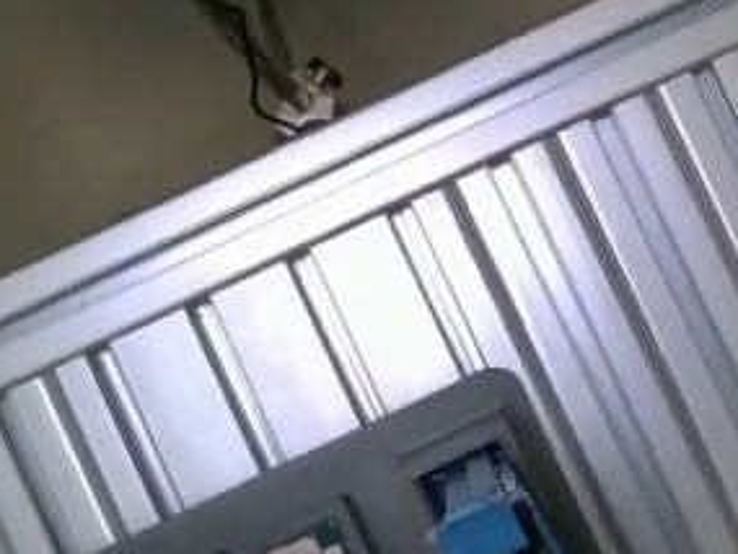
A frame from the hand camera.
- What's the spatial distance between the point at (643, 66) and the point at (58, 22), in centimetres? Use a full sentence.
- As the crow flies, the point at (643, 66) to the point at (58, 22) is 105.9 centimetres.
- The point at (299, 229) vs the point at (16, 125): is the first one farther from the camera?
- Nope
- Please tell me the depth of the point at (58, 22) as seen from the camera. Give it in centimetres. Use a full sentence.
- The depth of the point at (58, 22) is 127.8 centimetres.
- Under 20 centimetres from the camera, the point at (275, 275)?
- Nope
